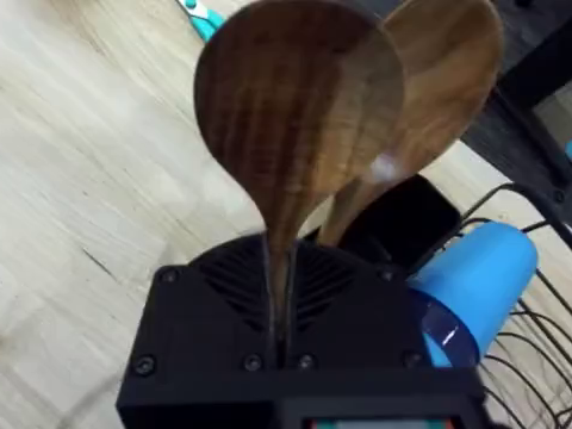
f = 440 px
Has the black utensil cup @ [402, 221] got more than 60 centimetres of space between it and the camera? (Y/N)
N
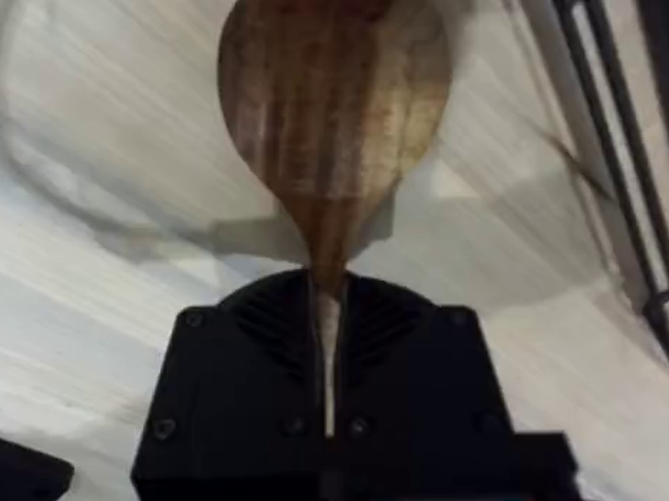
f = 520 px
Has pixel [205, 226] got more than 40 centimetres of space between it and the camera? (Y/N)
N
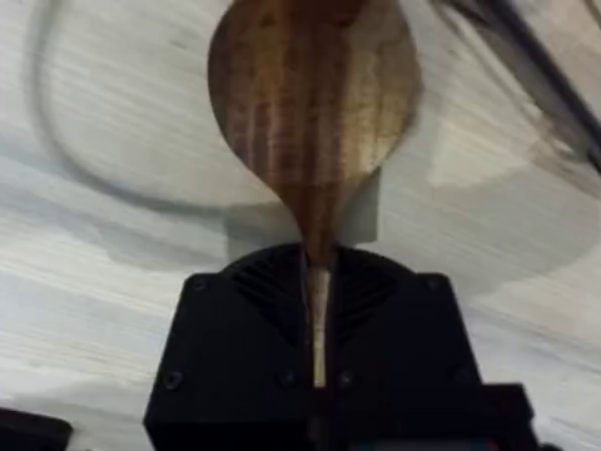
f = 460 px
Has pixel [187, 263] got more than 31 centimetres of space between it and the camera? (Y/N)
N
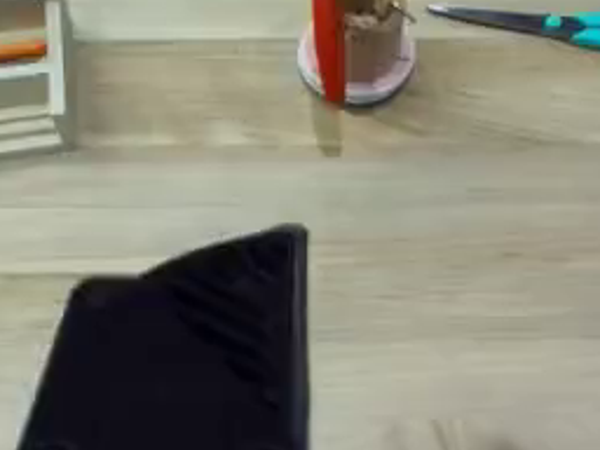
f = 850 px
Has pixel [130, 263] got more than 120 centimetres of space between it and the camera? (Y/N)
N
